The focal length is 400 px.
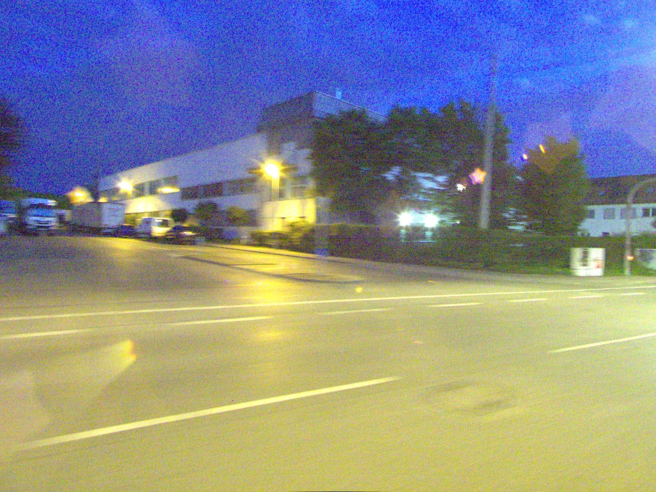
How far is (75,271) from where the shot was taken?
46.2 ft

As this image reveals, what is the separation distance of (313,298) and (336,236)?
1729cm

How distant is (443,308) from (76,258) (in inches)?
644

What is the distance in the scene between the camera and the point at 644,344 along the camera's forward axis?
6495mm

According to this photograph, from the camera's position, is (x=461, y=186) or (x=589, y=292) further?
(x=461, y=186)

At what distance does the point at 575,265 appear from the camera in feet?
69.0

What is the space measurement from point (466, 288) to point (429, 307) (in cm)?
509

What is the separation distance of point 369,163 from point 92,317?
22113 millimetres

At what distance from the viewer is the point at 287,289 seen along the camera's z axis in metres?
12.1

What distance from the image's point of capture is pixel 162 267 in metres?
16.4

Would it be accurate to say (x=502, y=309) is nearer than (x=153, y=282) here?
Yes

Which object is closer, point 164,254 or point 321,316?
point 321,316

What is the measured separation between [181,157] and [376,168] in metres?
32.0

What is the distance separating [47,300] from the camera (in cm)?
884

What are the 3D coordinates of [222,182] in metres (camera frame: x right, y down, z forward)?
(-11.36, -6.57, 43.76)

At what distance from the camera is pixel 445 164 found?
29.8 metres

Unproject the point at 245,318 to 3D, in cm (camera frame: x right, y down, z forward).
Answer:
(-156, 132, 768)

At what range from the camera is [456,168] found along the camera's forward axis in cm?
3134

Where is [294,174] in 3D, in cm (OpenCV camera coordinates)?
(-287, -590, 3473)

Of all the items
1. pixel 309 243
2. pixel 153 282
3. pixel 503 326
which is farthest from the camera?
pixel 309 243

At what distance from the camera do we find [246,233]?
40145mm

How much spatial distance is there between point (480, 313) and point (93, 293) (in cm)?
912

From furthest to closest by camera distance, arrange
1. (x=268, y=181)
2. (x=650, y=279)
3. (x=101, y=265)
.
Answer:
1. (x=268, y=181)
2. (x=650, y=279)
3. (x=101, y=265)
